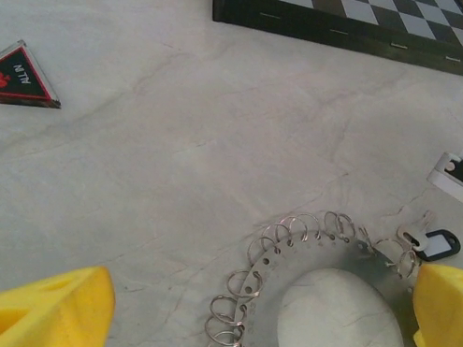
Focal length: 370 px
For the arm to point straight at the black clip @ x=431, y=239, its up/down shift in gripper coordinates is 12.9 centimetres down.
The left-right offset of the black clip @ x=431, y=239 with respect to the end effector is 14.1 centimetres to the right.
